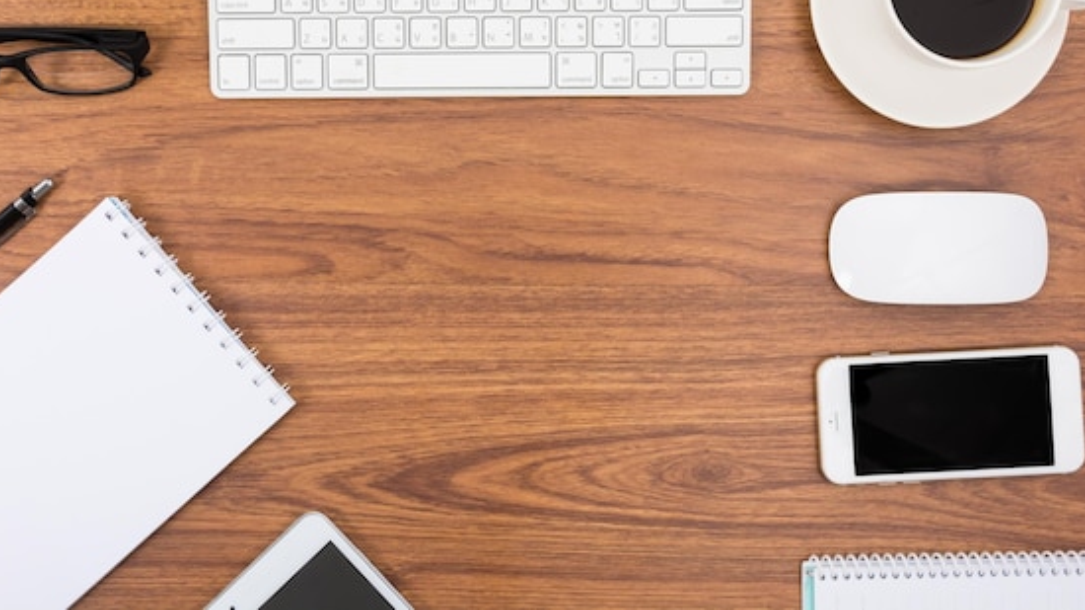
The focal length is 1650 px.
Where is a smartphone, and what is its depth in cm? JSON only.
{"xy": [949, 415], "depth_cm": 87.8}
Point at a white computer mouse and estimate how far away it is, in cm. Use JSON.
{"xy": [940, 247], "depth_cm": 86.2}
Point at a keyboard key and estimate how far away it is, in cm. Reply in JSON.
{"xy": [462, 72], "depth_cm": 85.9}
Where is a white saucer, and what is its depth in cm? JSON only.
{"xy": [878, 38], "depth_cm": 84.6}
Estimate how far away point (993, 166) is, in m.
0.882
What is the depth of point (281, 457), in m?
0.878
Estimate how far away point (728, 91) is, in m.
0.865
